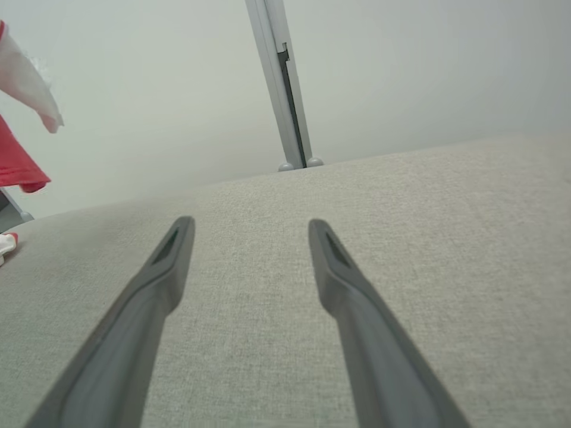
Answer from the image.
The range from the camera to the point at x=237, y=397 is 17.6cm.
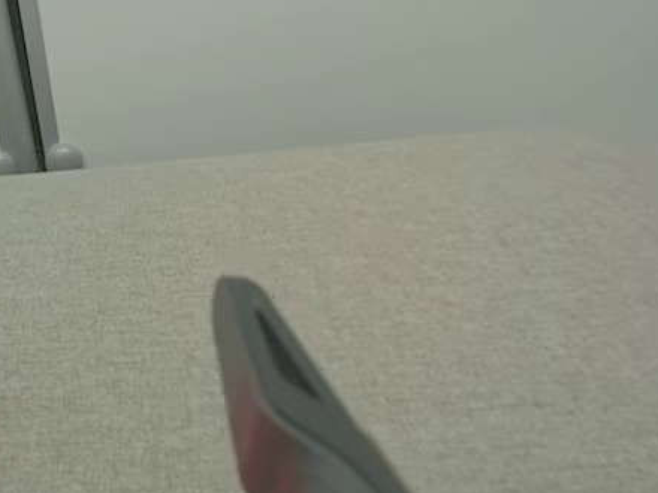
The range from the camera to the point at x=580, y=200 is 43.0cm.
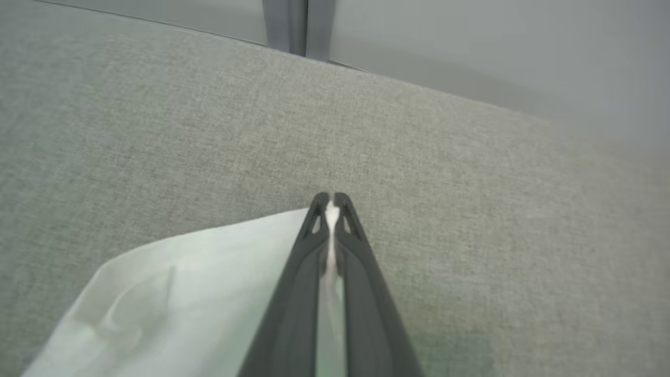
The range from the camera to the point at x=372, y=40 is 41.1cm.
